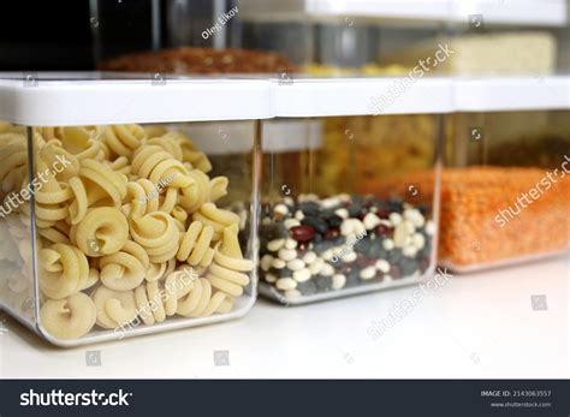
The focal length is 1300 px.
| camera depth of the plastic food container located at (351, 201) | 655 mm. |
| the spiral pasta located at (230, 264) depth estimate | 599 mm. |
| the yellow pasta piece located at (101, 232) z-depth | 566 mm. |
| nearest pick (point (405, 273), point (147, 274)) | Point (147, 274). |
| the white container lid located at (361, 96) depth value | 626 mm. |
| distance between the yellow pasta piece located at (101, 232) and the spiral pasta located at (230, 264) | 66 mm. |
